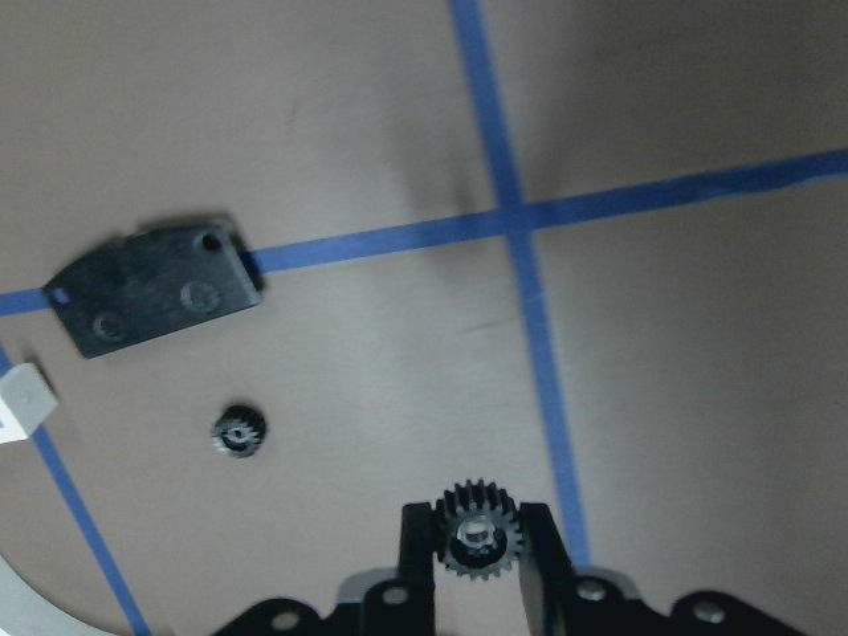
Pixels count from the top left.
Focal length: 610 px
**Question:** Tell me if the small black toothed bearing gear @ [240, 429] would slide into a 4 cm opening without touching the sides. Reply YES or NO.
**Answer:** YES

